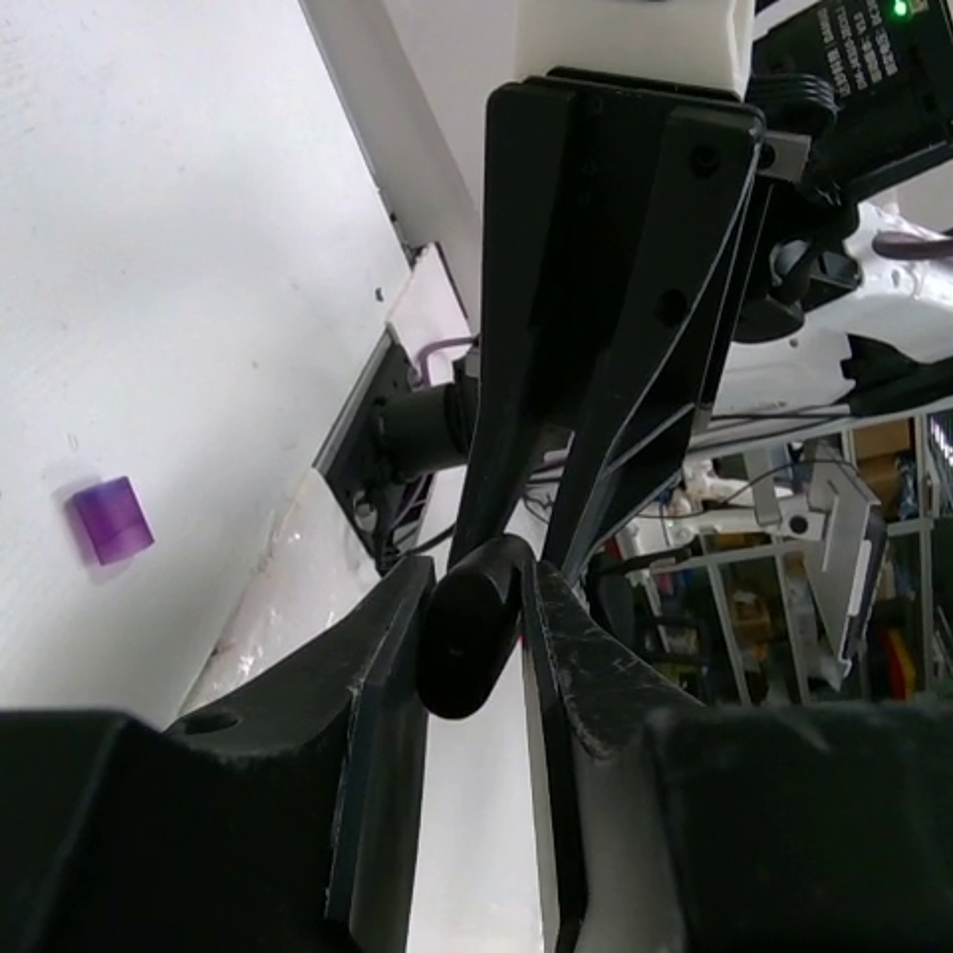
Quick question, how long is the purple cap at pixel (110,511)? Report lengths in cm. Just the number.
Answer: 3.2
